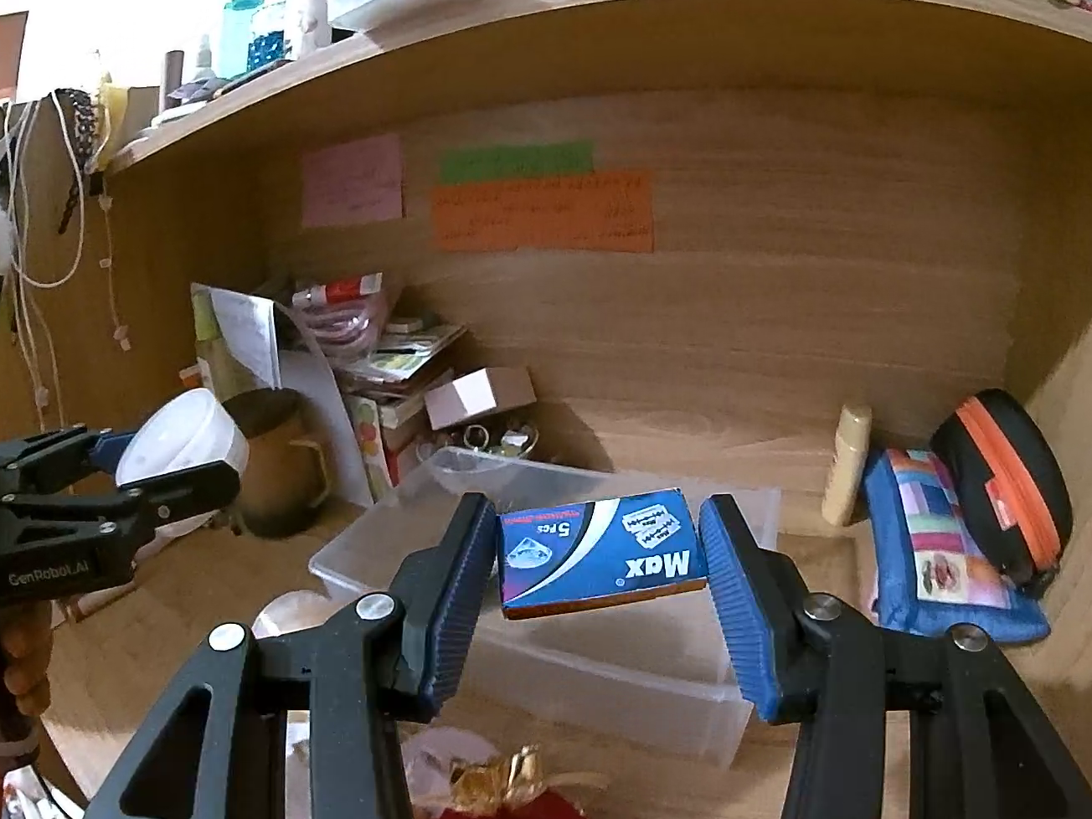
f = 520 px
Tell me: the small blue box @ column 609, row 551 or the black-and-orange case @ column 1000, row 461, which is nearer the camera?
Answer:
The small blue box.
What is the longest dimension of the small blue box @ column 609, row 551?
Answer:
Around 4.6 cm.
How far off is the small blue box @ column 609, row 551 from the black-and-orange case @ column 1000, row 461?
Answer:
Around 28.4 cm.
